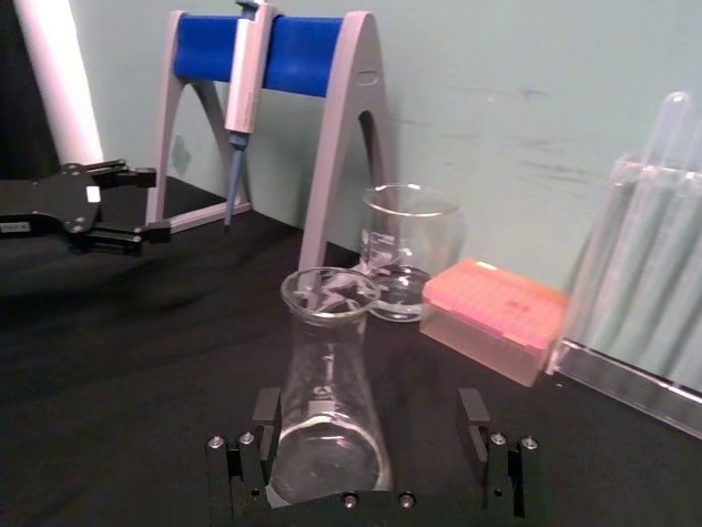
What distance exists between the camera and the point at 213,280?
0.488 meters

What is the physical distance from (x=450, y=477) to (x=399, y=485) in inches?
1.37

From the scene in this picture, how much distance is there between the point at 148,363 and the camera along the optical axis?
14.24 inches

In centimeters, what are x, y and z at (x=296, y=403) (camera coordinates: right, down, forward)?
(-2.6, 6.8, 21.2)

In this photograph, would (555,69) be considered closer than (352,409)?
No

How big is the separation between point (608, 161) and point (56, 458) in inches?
18.04

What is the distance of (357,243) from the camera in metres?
0.570

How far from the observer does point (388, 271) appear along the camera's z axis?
0.412 meters

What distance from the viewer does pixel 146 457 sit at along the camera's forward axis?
0.282m

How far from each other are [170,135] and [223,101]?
0.332 ft

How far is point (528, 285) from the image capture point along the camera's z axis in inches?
16.06

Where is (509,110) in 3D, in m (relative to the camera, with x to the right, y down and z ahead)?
(0.143, -0.138, 0.392)

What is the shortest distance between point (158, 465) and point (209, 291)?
0.714ft

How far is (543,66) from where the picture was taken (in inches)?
14.25

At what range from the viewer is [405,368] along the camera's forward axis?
37.4 centimetres

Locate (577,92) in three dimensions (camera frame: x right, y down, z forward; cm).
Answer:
(18.4, -13.9, 35.3)

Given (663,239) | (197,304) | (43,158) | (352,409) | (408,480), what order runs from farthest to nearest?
1. (43,158)
2. (197,304)
3. (663,239)
4. (408,480)
5. (352,409)

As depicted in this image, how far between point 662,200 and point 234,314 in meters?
0.383

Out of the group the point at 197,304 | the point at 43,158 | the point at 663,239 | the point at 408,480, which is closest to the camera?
the point at 408,480

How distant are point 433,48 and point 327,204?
185 mm

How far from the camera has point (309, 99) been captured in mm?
546

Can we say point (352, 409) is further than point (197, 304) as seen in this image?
No
